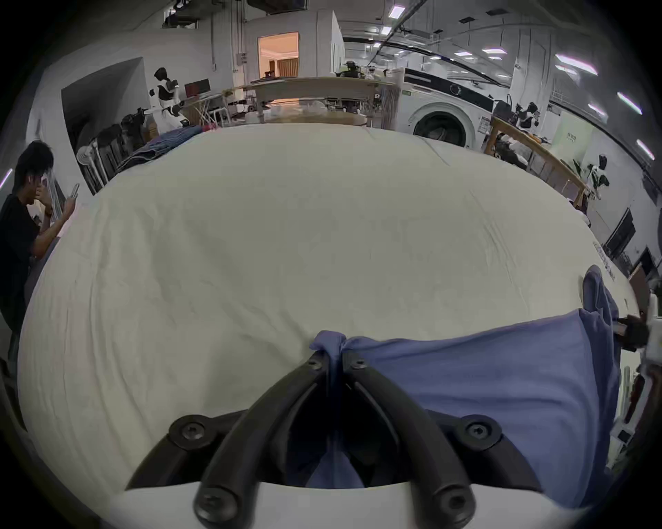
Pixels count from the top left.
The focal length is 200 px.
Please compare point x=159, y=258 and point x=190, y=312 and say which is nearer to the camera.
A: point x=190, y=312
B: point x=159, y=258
A
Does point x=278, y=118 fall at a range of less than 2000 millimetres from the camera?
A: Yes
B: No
A
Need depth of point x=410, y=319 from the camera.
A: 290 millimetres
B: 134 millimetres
B
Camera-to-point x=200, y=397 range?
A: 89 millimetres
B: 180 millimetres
A
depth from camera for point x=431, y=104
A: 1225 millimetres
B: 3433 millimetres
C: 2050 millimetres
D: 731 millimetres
D
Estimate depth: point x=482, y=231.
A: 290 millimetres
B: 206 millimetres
B
